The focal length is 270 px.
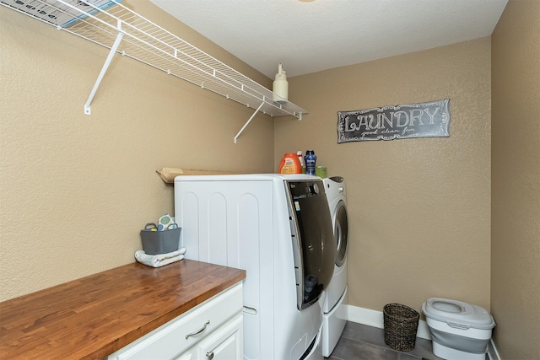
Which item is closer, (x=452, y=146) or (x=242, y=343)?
(x=242, y=343)

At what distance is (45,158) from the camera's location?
116cm

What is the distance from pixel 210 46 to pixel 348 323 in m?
2.75

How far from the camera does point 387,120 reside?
96.0 inches

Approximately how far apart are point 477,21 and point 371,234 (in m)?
1.84

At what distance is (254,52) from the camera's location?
7.59 ft

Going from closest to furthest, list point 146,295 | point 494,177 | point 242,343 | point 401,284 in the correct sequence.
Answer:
point 146,295 < point 242,343 < point 494,177 < point 401,284

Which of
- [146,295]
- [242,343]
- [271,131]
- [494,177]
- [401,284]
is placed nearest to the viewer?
[146,295]

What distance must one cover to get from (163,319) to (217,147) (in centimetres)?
145

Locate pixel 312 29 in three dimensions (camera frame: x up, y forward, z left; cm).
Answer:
(111, 196, -31)

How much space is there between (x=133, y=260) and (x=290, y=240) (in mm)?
913

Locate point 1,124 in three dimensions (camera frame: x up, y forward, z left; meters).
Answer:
(0.22, 1.03, 1.04)

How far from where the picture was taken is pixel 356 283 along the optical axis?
258 centimetres

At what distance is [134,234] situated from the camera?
1528 mm

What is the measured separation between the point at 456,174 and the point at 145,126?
2387 millimetres

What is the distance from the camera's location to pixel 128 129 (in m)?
1.50

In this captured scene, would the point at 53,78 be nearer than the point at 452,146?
Yes

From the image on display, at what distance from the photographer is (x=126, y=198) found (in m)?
1.48

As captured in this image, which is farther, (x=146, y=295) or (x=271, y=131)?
(x=271, y=131)

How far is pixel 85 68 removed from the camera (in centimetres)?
131

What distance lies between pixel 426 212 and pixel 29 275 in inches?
104

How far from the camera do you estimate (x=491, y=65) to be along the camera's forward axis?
2.08m

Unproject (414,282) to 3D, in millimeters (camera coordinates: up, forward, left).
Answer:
(-900, 2348, -1276)
